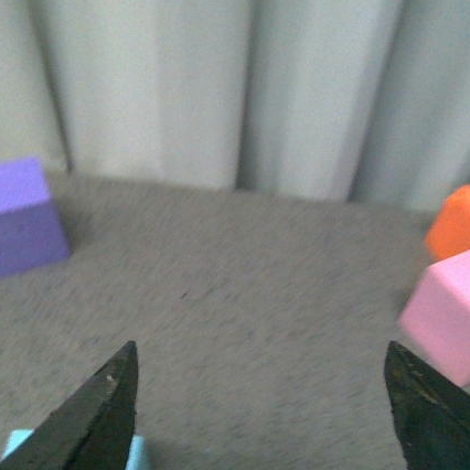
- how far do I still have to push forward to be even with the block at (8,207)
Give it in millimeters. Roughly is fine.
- Still 203 mm.
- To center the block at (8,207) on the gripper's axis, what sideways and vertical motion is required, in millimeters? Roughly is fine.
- The gripper should go 154 mm left and 54 mm down.
